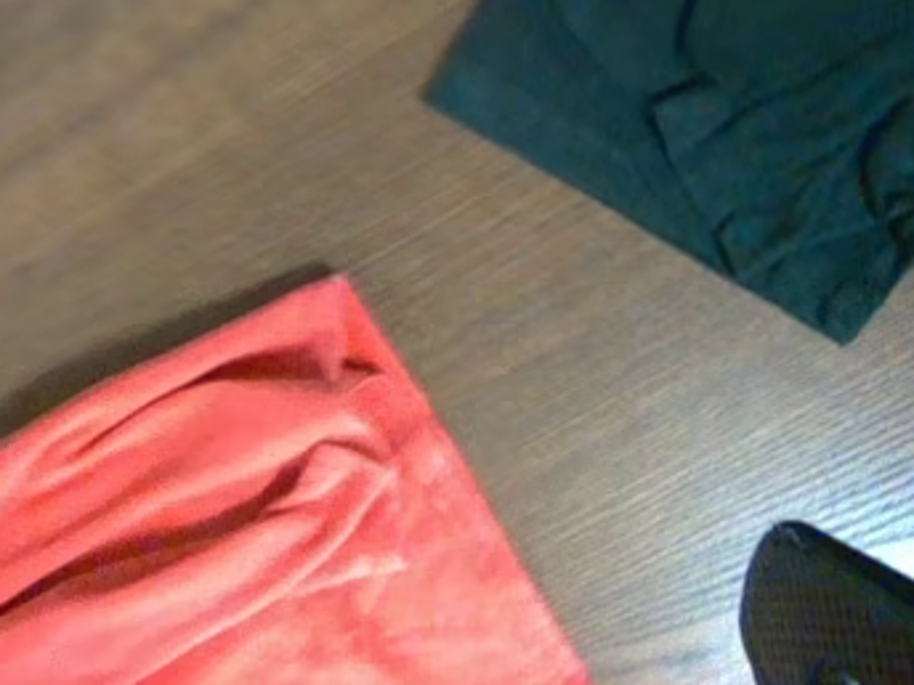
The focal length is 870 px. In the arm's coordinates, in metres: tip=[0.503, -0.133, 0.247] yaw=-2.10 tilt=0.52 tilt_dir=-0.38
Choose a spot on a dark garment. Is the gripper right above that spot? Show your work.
Dark garment: at (774, 38)
Spot straight below the gripper: (397, 389)
Offset right in the picture ≈ 0.152 m
Offset up in the picture ≈ 0.143 m
Picture right, in the arm's axes = (cos(yaw), sin(yaw)) = (cos(-2.10), sin(-2.10)) = (-0.505, -0.863)
Picture up, in the arm's axes = (-sin(yaw), cos(yaw)) = (0.863, -0.505)
Move = offset right × picture right + offset up × picture up = 0.152 × (-0.505, -0.863) + 0.143 × (0.863, -0.505) = (0.047, -0.203) m
Target = tip + move = (0.503, -0.133) + (0.047, -0.203) = (0.550, -0.336) m
Distance to move = √(0.047² + (-0.203)²) = 0.208 m
Lined up (within 0.02 m)? 0.208 ≥ 0.02, so no
